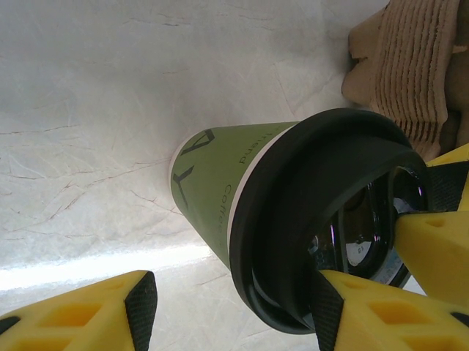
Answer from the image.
gripper axis vs the black lid located at 314,219: inside 2 cm? Write 1 for yes and 0 for no. Answer: 0
